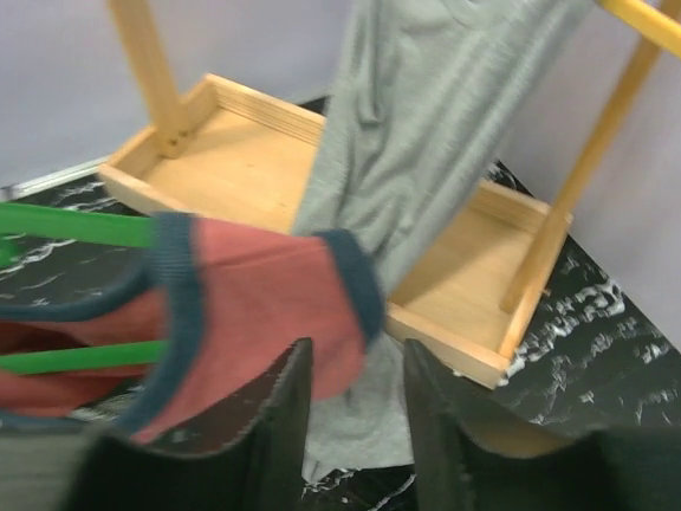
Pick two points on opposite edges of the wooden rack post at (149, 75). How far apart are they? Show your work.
Physical size ~ 4.4 cm
Opposite edges: (137, 80), (169, 69)
Apparent size = sqrt((169 - 137)**2 + (80 - 69)**2) = 34 px
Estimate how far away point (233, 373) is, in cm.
18.4
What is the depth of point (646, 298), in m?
0.545
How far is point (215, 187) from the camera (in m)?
0.647
